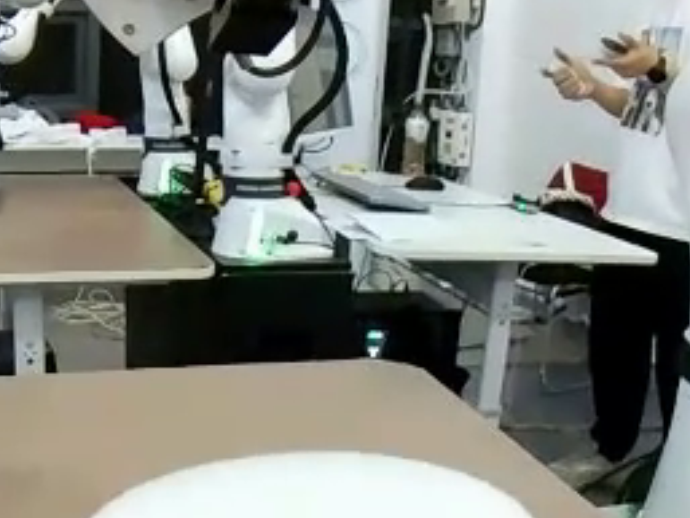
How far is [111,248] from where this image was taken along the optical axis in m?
1.660

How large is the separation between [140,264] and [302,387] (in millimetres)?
948

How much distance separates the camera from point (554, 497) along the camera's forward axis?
20.10 inches

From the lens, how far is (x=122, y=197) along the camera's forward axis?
2198 millimetres

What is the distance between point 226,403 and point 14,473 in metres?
0.162

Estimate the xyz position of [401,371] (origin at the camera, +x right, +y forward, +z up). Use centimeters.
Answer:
(4.2, 71.4, -8.3)

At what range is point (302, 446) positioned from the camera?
561mm

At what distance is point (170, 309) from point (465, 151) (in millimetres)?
3072

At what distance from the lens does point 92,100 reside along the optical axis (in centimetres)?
425.3

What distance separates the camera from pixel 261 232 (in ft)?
5.644

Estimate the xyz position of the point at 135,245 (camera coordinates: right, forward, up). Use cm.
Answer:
(-36.5, 167.8, 2.8)

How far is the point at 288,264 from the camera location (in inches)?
66.36

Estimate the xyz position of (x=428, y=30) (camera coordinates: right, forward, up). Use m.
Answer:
(0.406, 4.653, 1.118)

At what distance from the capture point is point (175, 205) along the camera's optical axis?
7.301 feet

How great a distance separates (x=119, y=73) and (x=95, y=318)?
1.269m

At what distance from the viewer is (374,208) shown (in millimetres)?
2119
